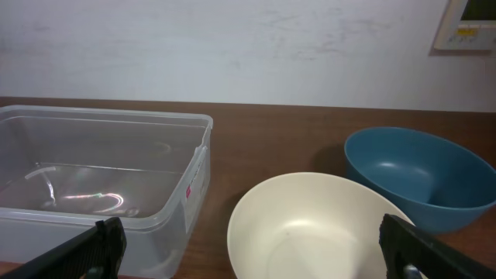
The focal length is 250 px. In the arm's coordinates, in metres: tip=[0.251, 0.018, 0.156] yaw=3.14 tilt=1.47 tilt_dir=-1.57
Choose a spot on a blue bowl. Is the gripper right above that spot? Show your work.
Blue bowl: pixel (428, 173)
Going straight down, the gripper lands: below the image
Gap right in the image ≈ 0.269 m
Gap up in the image ≈ 0.228 m
Image right, in the arm's axes = (cos(yaw), sin(yaw)) = (cos(3.14), sin(3.14)) = (-1.000, 0.002)
Image up, in the arm's axes = (-sin(yaw), cos(yaw)) = (-0.002, -1.000)
Move = gap right * image right + gap up * image up = 0.269 * (-1.000, 0.002) + 0.228 * (-0.002, -1.000) = (-0.269, -0.227) m
Target = tip + move = (0.251, 0.018) + (-0.269, -0.227) = (-0.018, -0.209) m
Length of the move = sqrt((-0.269)^2 + (-0.227)^2) = 0.352 m
Lined up (within 0.02 m)? 0.352 >= 0.02, so no
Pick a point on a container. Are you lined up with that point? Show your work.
Container: pixel (97, 163)
Going straight down, the gripper lands: below the image
Gap right in the image ≈ -0.239 m
Gap up in the image ≈ 0.258 m
Image right, in the arm's axes = (cos(yaw), sin(yaw)) = (cos(3.14), sin(3.14)) = (-1.000, 0.002)
Image up, in the arm's axes = (-sin(yaw), cos(yaw)) = (-0.002, -1.000)
Move = gap right * image right + gap up * image up = -0.239 * (-1.000, 0.002) + 0.258 * (-0.002, -1.000) = (0.238, -0.258) m
Target = tip + move = (0.251, 0.018) + (0.238, -0.258) = (0.489, -0.240) m
Length of the move = sqrt(0.238^2 + (-0.258)^2) = 0.351 m
Lined up (within 0.02 m)? 0.351 >= 0.02, so no
